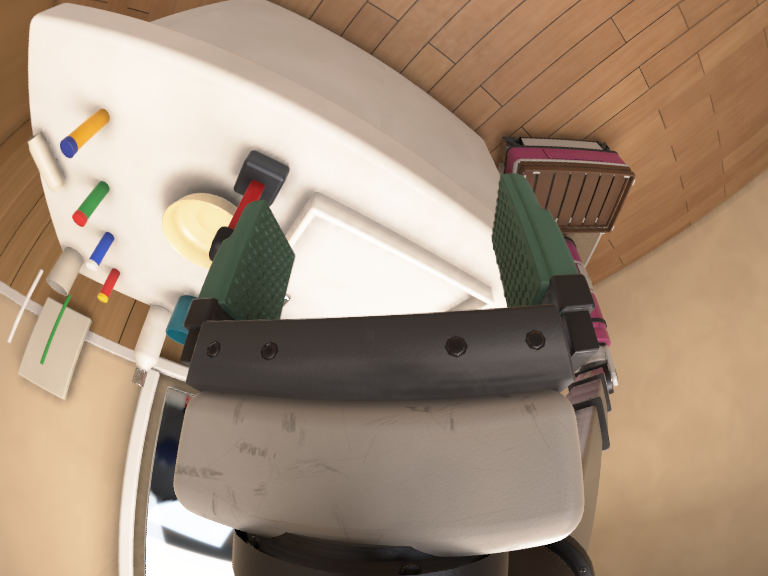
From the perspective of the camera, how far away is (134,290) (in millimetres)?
587

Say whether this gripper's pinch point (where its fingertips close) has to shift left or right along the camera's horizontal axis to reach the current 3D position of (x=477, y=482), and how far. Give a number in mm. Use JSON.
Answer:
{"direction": "right", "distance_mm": 17}

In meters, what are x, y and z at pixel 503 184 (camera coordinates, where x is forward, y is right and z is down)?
(0.104, 0.044, -0.038)

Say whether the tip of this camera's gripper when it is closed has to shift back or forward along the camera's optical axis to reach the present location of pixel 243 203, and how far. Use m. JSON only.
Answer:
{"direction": "forward", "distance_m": 0.170}

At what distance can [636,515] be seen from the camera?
1032mm

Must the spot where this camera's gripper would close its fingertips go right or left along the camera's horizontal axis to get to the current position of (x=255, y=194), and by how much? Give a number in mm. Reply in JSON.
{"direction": "left", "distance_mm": 144}

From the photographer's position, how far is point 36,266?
1.868 feet

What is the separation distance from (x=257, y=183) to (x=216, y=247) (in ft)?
0.36

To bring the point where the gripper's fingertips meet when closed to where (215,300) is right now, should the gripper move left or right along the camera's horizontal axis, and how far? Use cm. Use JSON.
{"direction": "left", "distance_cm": 5.5}

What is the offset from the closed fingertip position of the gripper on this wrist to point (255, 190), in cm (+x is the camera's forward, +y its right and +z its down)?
(18.8, -14.6, -8.0)

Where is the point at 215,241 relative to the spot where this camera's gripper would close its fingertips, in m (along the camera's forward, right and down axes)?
(0.125, -0.156, -0.013)

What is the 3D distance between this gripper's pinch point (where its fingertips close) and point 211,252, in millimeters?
211

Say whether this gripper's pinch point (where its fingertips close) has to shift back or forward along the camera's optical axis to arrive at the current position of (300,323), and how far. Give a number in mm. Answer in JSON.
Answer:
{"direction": "back", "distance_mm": 56}

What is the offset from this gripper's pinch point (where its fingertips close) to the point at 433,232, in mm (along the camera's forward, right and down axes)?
(307, 71, -50)

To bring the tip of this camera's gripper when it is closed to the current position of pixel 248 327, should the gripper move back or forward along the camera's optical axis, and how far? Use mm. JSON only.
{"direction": "back", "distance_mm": 54}

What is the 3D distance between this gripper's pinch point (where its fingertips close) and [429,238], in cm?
32.7

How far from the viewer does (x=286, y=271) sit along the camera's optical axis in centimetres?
13.7

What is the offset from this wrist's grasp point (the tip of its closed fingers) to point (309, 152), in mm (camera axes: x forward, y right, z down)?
(201, -87, -128)
